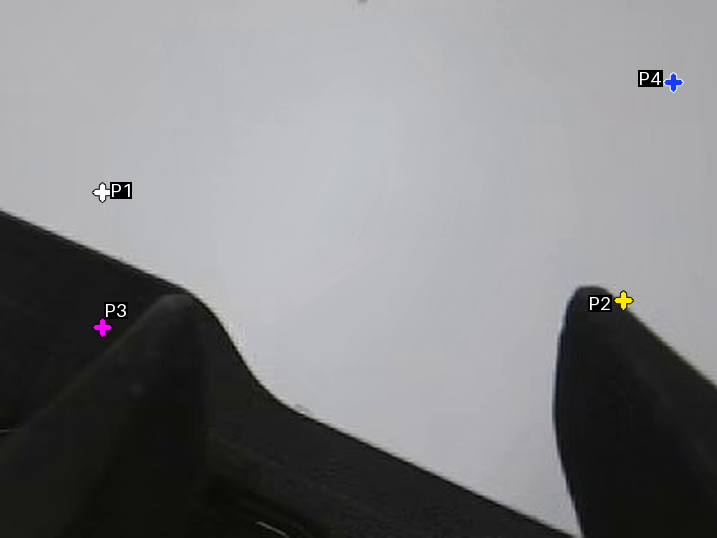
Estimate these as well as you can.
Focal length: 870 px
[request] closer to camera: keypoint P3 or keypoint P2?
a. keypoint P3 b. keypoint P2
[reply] b. keypoint P2
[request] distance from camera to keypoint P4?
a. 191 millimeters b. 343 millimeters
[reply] b. 343 millimeters
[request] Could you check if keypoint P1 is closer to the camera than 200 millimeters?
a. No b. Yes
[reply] a. No
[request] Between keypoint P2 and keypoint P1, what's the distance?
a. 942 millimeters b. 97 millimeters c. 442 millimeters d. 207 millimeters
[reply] d. 207 millimeters
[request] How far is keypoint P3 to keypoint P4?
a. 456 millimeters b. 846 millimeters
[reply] b. 846 millimeters
